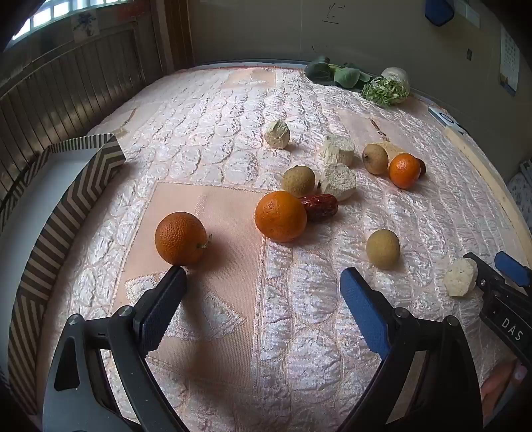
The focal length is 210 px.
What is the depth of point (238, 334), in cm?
9.6
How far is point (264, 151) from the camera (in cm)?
18.6
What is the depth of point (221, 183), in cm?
16.0
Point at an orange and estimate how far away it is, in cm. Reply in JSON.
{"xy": [180, 238], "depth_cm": 10.2}
